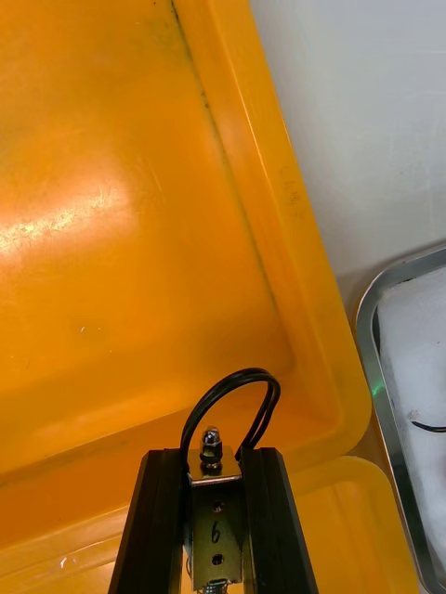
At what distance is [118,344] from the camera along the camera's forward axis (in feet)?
0.764

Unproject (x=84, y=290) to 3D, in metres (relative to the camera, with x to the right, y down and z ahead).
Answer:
(-0.080, 0.002, 0.225)

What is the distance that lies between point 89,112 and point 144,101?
3.2 centimetres

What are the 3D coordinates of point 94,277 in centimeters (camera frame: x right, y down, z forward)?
(-7.4, -0.6, 22.4)

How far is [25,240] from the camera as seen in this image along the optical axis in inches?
8.56

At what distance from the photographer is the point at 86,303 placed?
22.7 centimetres

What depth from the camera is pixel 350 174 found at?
222 millimetres

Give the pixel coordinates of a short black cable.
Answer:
(243, 373)

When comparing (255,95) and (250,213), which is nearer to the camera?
(255,95)

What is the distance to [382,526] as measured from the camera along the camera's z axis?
0.632 feet

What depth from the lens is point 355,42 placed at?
0.684 feet

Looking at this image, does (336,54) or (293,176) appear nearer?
(293,176)

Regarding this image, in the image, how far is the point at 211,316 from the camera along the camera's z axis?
0.233 meters

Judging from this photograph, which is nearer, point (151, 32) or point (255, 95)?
point (255, 95)

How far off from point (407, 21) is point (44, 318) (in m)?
0.279

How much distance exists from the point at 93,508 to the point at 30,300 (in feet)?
0.407

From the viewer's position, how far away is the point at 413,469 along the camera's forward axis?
0.261m

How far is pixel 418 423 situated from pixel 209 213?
0.205 m
